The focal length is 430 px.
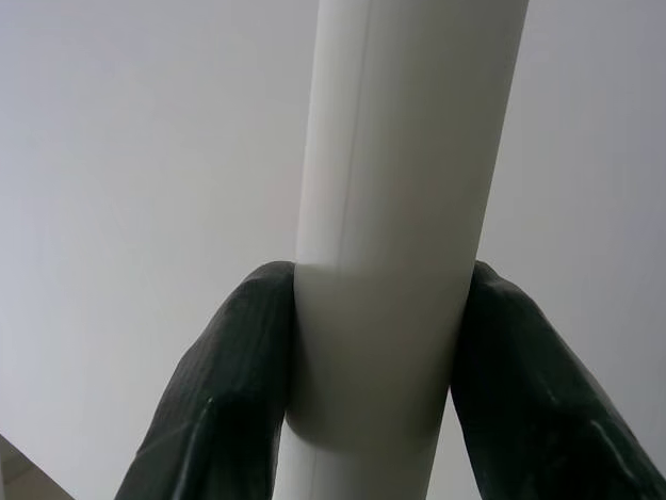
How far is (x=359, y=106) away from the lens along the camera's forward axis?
6.6cm

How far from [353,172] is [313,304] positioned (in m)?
0.023

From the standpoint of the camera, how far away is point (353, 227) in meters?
0.069

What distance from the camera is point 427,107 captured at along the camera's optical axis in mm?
64

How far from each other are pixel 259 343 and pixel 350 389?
0.021 metres

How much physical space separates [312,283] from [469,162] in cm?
3.2

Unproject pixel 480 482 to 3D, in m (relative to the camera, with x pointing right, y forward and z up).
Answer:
(0.026, 0.076, -0.040)

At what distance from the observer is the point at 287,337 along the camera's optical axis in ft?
0.245

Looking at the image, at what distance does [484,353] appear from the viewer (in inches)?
2.85

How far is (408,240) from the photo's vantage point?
67 mm

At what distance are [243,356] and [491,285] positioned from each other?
0.044 m

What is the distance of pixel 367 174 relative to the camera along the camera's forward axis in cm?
6.7

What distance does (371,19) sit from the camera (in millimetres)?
63

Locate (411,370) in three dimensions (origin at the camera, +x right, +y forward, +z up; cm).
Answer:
(1.4, 7.5, -2.1)

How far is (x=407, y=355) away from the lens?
73 mm

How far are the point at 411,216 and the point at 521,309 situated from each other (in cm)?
2.4

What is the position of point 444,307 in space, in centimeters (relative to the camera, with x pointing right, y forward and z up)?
(1.9, 7.3, -1.0)

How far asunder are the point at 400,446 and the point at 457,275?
0.110 feet
